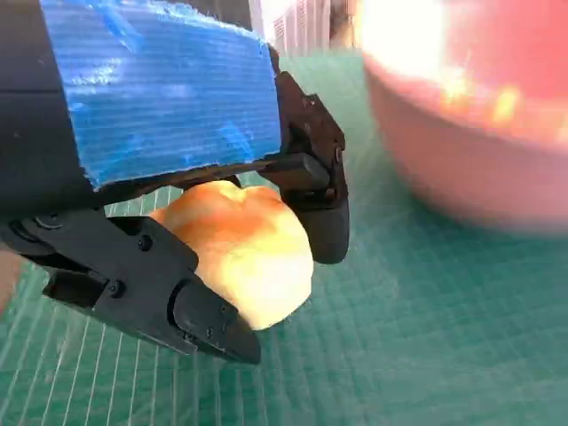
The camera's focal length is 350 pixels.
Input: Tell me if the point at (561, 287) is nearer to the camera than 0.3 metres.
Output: Yep.
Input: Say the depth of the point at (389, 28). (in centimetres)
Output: 21.9 centimetres.
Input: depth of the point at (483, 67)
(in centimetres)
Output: 26.8 centimetres.
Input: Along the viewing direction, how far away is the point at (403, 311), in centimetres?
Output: 17.9 centimetres.
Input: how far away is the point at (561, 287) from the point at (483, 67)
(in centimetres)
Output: 17.6 centimetres.
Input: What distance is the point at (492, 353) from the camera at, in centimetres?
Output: 16.1 centimetres.
